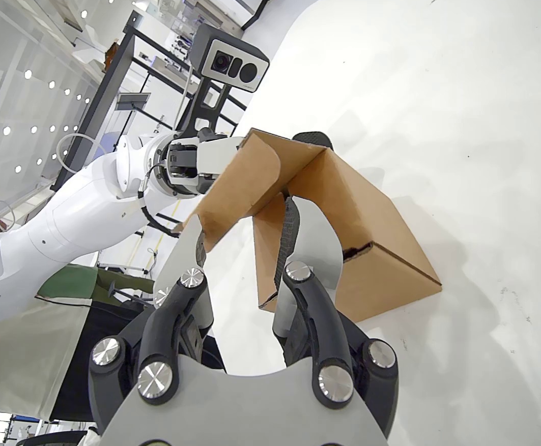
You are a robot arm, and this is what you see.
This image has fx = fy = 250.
Which is nearer in depth, point (83, 49) or the carton at (371, 238)? Use a full sentence.
Measured from the camera, the closer of point (83, 49) and the carton at (371, 238) is the carton at (371, 238).
Please report the distance between the lens and point (321, 184). Tell me briefly.
The z-distance from the camera to point (321, 184) is 5.6 in.
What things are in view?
A robot gripper, a second white robot arm with a camera, an open box, a white surface and some green and black fabric are in view.
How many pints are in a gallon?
Eight pints
I need the actual distance from point (413, 74) to point (83, 49), not the on-screen one. Tell me briefly.
distance from point (413, 74) to point (83, 49) is roughly 219.0 in
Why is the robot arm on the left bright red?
It isn't red; the robot arm on the left is white.
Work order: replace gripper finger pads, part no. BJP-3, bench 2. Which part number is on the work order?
BJP-3
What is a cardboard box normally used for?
Storing or shipping things
Please estimate how far point (360, 292) lies from the carton at (371, 238). Use a full sentence.
Between point (360, 292) and the carton at (371, 238), the distance is 1.9 in.
